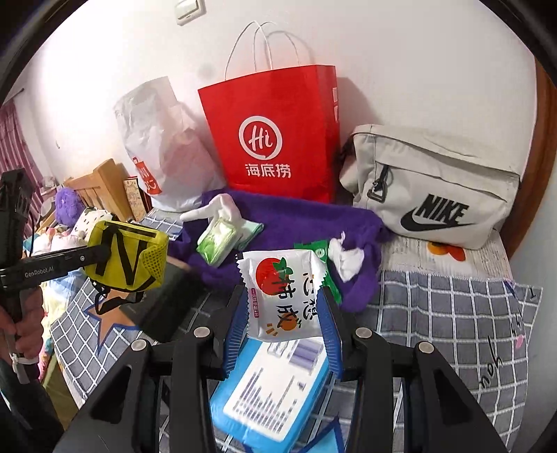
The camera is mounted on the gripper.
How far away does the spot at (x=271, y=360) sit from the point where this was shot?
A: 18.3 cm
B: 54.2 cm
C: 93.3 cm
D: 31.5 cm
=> A
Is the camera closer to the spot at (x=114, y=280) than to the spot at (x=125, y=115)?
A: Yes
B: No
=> A
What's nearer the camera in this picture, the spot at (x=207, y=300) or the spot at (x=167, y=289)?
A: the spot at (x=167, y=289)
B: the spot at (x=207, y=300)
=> A
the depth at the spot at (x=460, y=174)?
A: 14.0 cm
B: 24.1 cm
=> B
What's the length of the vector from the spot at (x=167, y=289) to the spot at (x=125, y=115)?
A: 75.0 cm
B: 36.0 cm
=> B
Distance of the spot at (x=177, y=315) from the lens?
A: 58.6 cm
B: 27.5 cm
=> B
